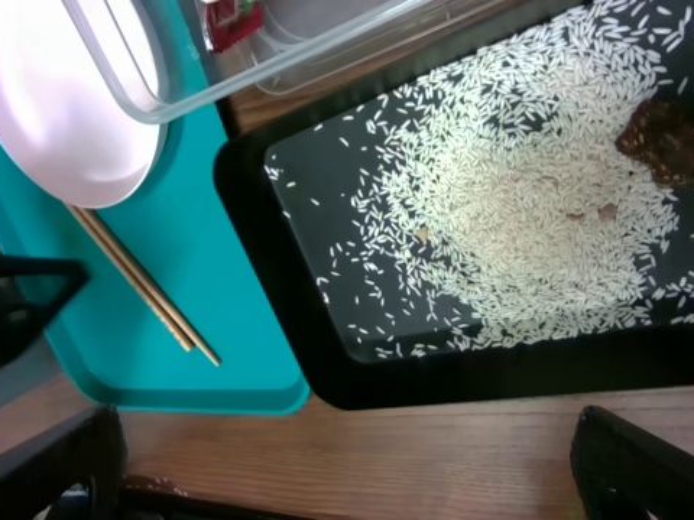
From the lens, the spot at (165,338) is about 42.0 cm away.
The depth of the spot at (456,166) is 25.6 cm.
The distance between the camera and the spot at (407,451) comes out to 35.7 cm.
The distance from the camera to the spot at (535,98) is 22.8 cm.
The spot at (577,267) and the spot at (366,224) sit about 12.2 cm from each other.
